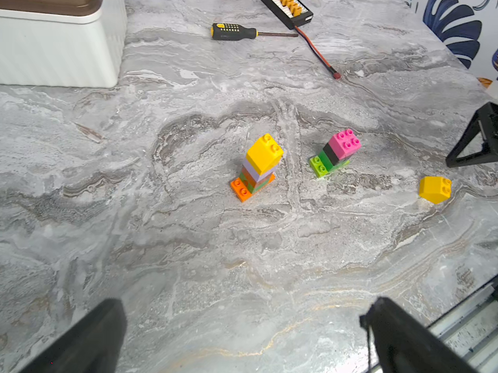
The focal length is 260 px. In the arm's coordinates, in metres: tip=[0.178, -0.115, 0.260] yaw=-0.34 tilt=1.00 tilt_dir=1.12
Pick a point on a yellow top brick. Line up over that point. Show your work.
Yellow top brick: pixel (266, 153)
Spot straight below the gripper: (211, 321)
Offset right in the image ≈ 0.049 m
Offset up in the image ≈ 0.166 m
Image right, in the arm's axes = (cos(yaw), sin(yaw)) = (cos(-0.34), sin(-0.34)) = (0.943, -0.333)
Image up, in the arm's axes = (-sin(yaw), cos(yaw)) = (0.333, 0.943)
Move = offset right · image right + offset up · image up = 0.049 · (0.943, -0.333) + 0.166 · (0.333, 0.943) = (0.101, 0.140) m
New position = tip + move = (0.178, -0.115) + (0.101, 0.140) = (0.279, 0.025) m
Length of the move = √(0.101² + 0.140²) = 0.173 m
Already lined up (within 0.02 m)? 0.173 ≥ 0.02, so no
